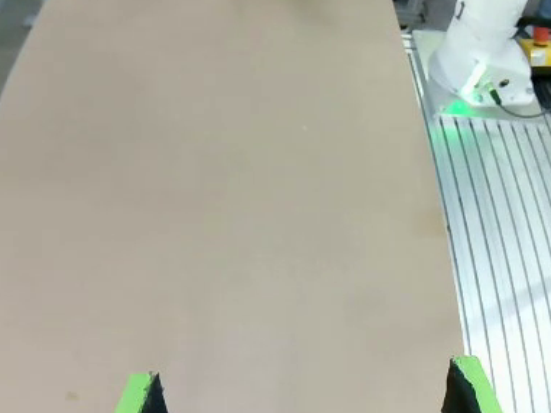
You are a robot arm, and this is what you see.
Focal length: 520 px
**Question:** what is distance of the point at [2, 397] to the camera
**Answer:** Its depth is about 459 mm.

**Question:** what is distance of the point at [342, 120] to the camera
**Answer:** Its depth is about 699 mm.

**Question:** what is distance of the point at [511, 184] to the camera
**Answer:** Its depth is about 851 mm.

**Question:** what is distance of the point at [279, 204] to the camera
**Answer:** Its depth is about 618 mm.

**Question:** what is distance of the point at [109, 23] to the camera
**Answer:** Its depth is about 781 mm.

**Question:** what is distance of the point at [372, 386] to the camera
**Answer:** Its depth is about 506 mm.

